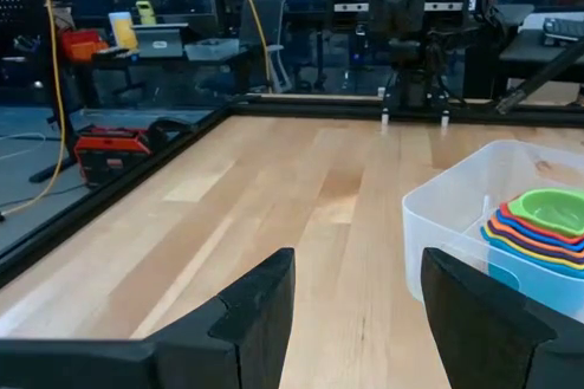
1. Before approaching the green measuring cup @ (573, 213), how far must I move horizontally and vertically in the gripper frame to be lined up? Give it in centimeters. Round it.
right by 18, down by 6
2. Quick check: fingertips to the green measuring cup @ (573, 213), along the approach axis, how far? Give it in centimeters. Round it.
17
